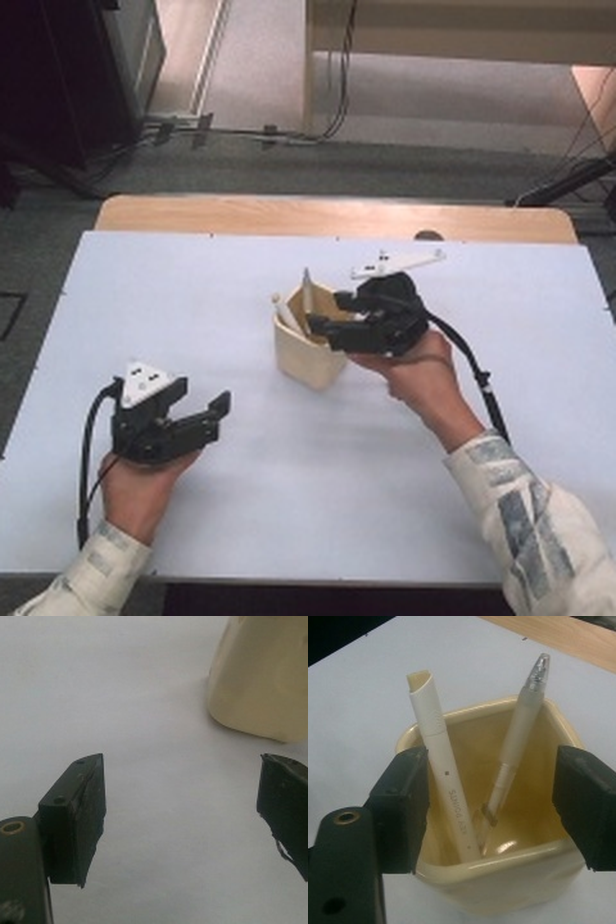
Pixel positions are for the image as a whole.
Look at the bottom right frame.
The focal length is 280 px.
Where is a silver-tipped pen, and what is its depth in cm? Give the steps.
Location: (517, 737)
Opposite edges: (501, 748), (521, 755)
Size in the image = sqrt((521 - 501)^2 + (755 - 748)^2) = 21 px
True size ≈ 1.1 cm
Distance from the camera = focal length * true size / size in the image = 280 * 1.1 / 21 = 14.7 cm
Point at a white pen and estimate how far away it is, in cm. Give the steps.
Location: (440, 764)
Opposite edges: (432, 770), (456, 763)
Size in the image = sqrt((456 - 432)^2 + (770 - 763)^2) = 25 px
True size ≈ 1.2 cm
Distance from the camera = focal length * true size / size in the image = 280 * 1.2 / 25 = 13.4 cm
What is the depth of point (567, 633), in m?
0.38
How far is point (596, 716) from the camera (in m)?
0.27
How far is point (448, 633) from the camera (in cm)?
38.5
